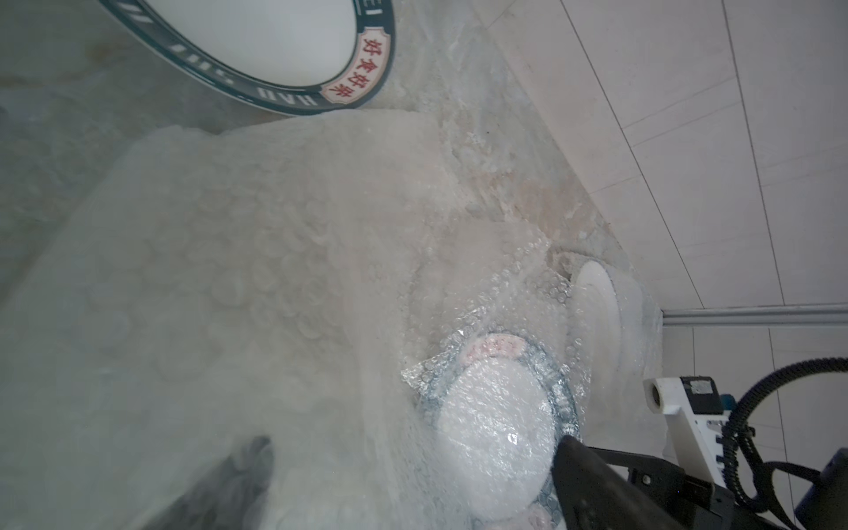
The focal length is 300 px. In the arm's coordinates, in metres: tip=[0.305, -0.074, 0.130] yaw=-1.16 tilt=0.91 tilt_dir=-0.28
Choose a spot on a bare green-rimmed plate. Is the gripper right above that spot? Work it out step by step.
Bare green-rimmed plate: at (256, 41)
Where the gripper would land: (300, 386)
Gap right in the picture ≈ -0.043 m
Gap up in the picture ≈ 0.197 m
Picture right, in the arm's axes = (cos(yaw), sin(yaw)) = (cos(-1.16), sin(-1.16)) = (0.399, -0.917)
Picture up, in the arm's axes = (-sin(yaw), cos(yaw)) = (0.917, 0.399)
Move = gap right × picture right + gap up × picture up = -0.043 × (0.399, -0.917) + 0.197 × (0.917, 0.399) = (0.163, 0.118) m
Goal = tip + move = (0.305, -0.074) + (0.163, 0.118) = (0.468, 0.044) m
Length of the move = √(0.163² + 0.118²) = 0.201 m
Lined up (within 0.02 m)? 0.201 ≥ 0.02, so no
